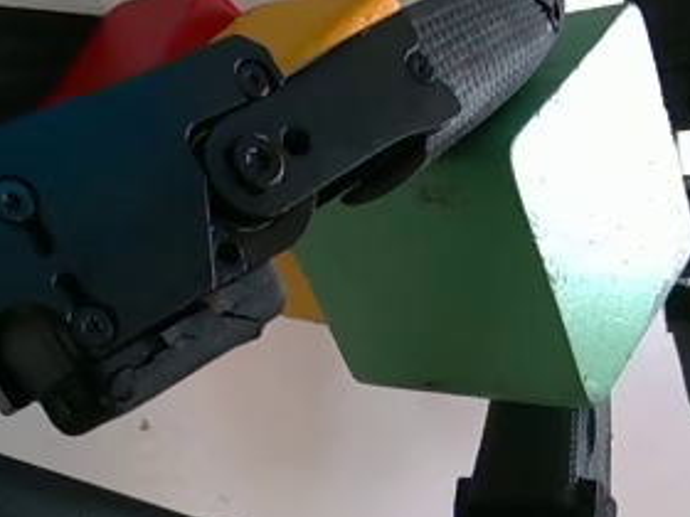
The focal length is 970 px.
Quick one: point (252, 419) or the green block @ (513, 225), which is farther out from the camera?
Point (252, 419) is the more distant one.
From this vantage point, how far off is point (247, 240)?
Depth: 9.5 cm.
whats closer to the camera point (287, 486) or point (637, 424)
Closer: point (287, 486)
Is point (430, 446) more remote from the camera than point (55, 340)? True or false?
True
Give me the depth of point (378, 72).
I'd estimate 10.2 cm.
